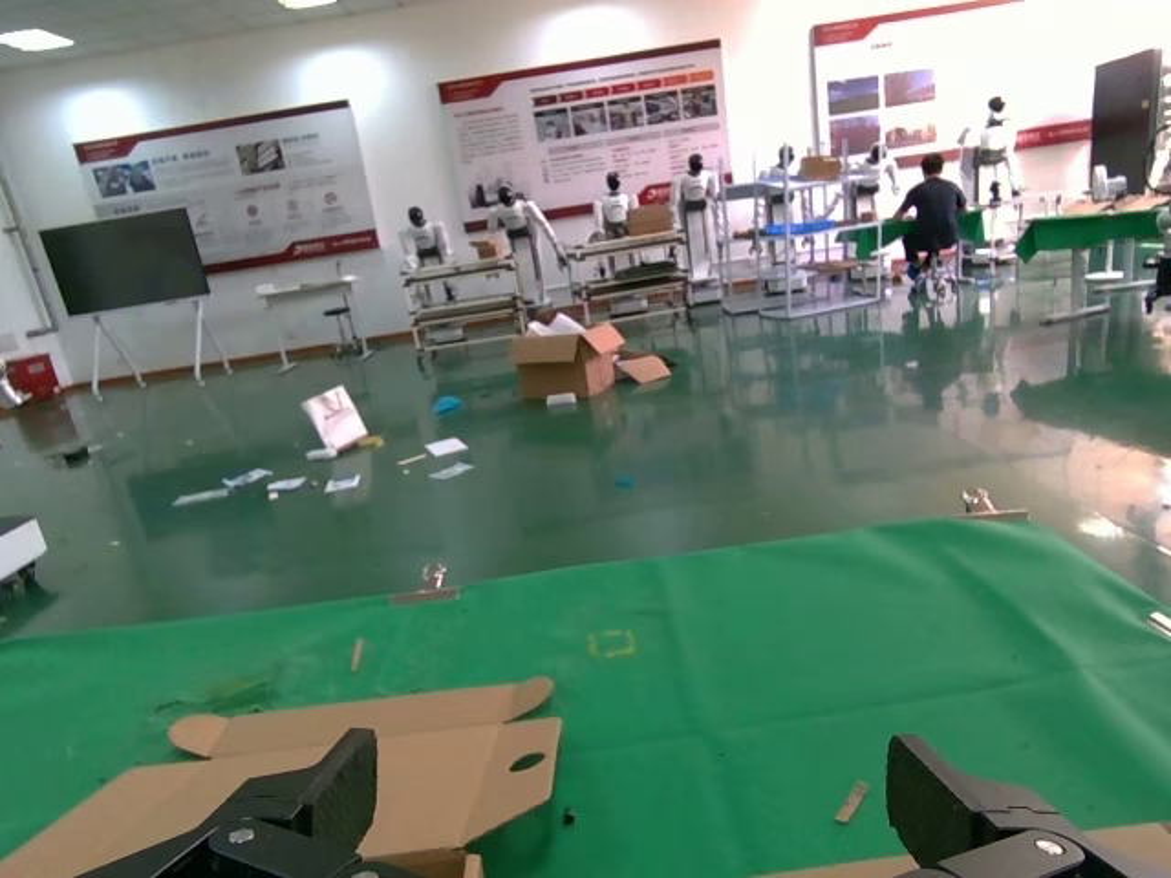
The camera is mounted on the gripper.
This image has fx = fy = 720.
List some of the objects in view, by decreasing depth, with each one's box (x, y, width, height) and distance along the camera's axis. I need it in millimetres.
1. white humanoid robot: [671, 154, 48, 128], 6753 mm
2. white humanoid robot: [487, 185, 80, 119], 6504 mm
3. white standing desk: [256, 276, 117, 99], 6448 mm
4. white humanoid robot: [399, 207, 57, 102], 6385 mm
5. white humanoid robot: [845, 143, 55, 78], 6249 mm
6. white humanoid robot: [959, 97, 64, 110], 6009 mm
7. black display screen: [40, 209, 169, 107], 5530 mm
8. small cardboard scrap: [617, 357, 54, 27], 4852 mm
9. open brown cardboard box: [510, 324, 116, 78], 4364 mm
10. small cardboard scrap: [302, 386, 66, 66], 4102 mm
11. small cardboard scrap: [424, 437, 44, 20], 4079 mm
12. open brown cardboard box: [0, 679, 562, 199], 475 mm

